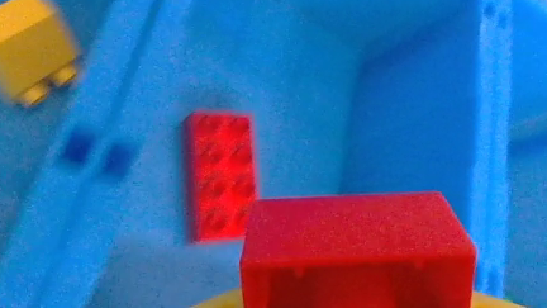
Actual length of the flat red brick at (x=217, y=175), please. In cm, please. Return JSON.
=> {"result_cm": 6.4}
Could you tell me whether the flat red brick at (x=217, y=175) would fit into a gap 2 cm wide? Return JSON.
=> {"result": false}
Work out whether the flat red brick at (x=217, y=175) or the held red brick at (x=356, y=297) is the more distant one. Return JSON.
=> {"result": "flat red brick"}
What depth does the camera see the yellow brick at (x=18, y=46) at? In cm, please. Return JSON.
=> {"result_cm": 20.1}
